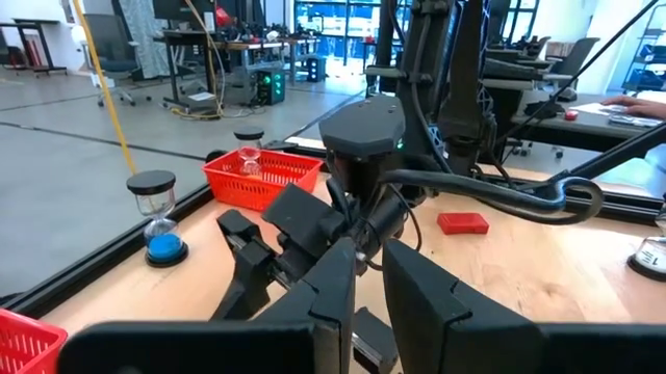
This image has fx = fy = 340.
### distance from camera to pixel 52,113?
373.5cm

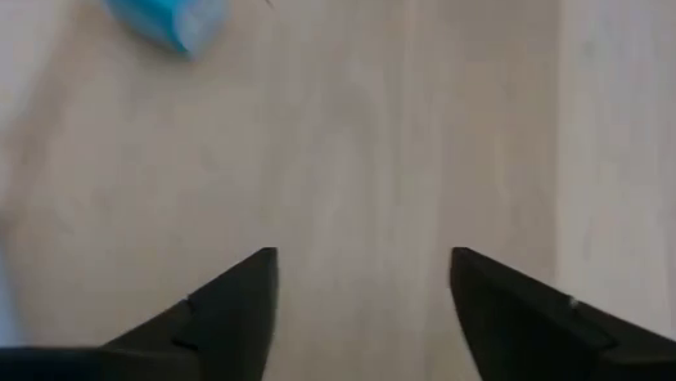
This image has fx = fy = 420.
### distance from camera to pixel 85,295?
12.6cm

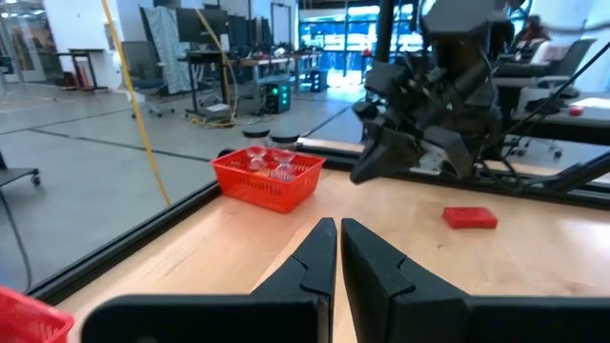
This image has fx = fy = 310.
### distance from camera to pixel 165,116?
461.8cm

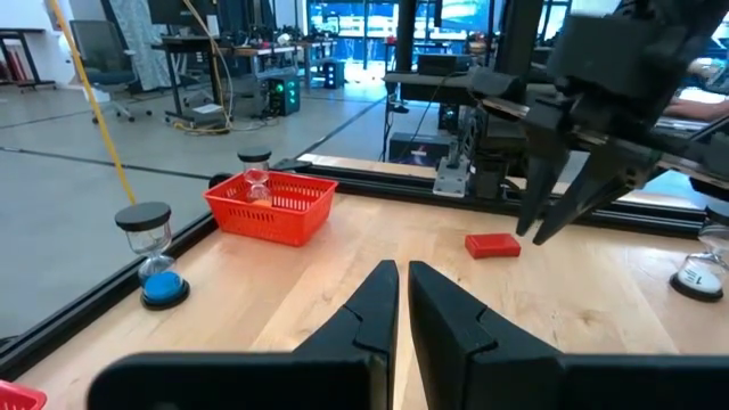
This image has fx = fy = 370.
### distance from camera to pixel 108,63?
434.7cm

